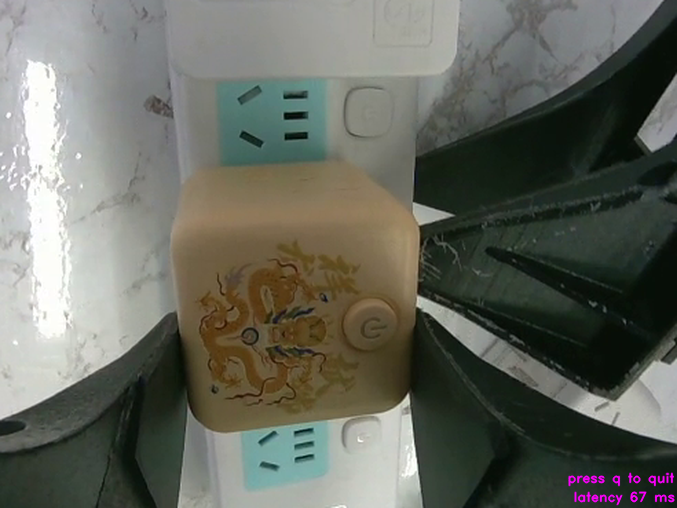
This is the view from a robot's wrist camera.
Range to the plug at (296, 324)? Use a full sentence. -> The camera is separated from the plug at (296, 324) by 0.122 m.
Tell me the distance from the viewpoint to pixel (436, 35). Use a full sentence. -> The distance between the lens and pixel (436, 35) is 0.154 m.
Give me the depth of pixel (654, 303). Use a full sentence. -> In this image, the depth of pixel (654, 303) is roughly 0.148 m.
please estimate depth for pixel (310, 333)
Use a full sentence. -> Pixel (310, 333) lies at roughly 0.123 m from the camera.
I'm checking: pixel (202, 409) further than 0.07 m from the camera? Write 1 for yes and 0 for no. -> 1
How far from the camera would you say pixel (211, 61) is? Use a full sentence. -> In camera coordinates, pixel (211, 61) has a depth of 0.142 m.
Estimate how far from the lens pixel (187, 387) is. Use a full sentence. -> The camera depth at pixel (187, 387) is 0.123 m.
